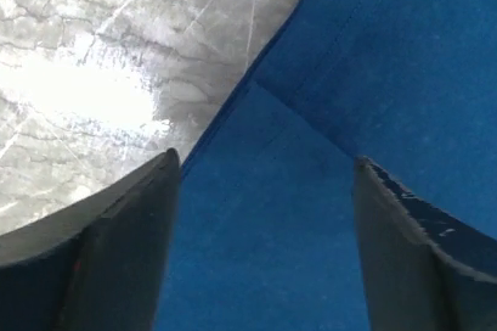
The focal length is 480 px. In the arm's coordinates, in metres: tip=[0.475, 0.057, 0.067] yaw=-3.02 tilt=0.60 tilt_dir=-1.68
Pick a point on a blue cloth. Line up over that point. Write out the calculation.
Blue cloth: at (478, 39)
Going straight down, the gripper lands at: (251, 116)
Gap right in the picture ≈ 0.092 m
Gap up in the picture ≈ 0.031 m
Picture right, in the arm's axes = (cos(yaw), sin(yaw)) = (cos(-3.02), sin(-3.02)) = (-0.993, -0.121)
Picture up, in the arm's axes = (-sin(yaw), cos(yaw)) = (0.121, -0.993)
Move = gap right · picture right + gap up · picture up = 0.092 · (-0.993, -0.121) + 0.031 · (0.121, -0.993) = (-0.088, -0.042) m
New position = tip + move = (0.475, 0.057) + (-0.088, -0.042) = (0.387, 0.015) m
Length of the move = √((-0.088)² + (-0.042)²) = 0.098 m
Lined up before moving (within 0.02 m)? 0.098 ≥ 0.02, so no
